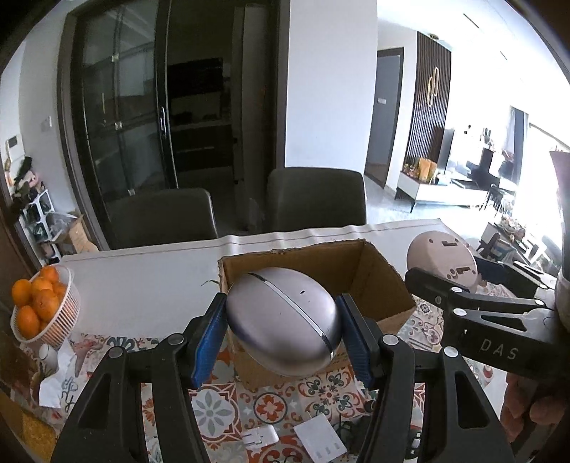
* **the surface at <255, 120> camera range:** 52.2 in
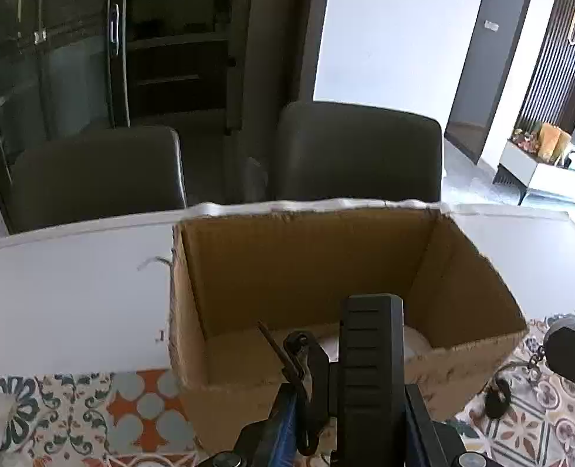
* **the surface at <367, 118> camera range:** 29.3 in
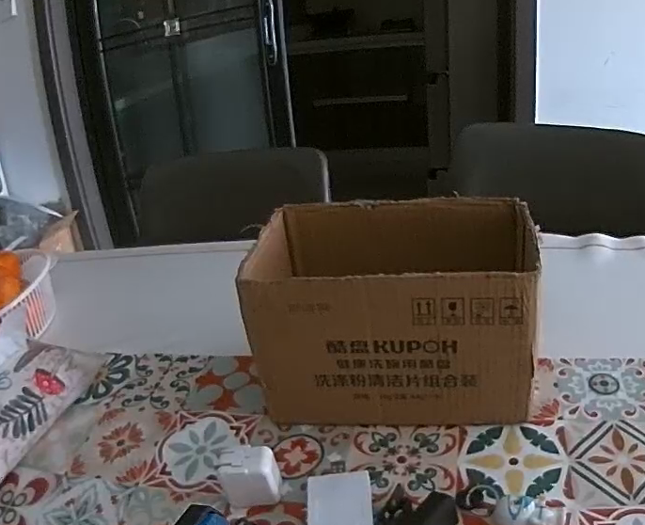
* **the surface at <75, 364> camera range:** 23.7 in
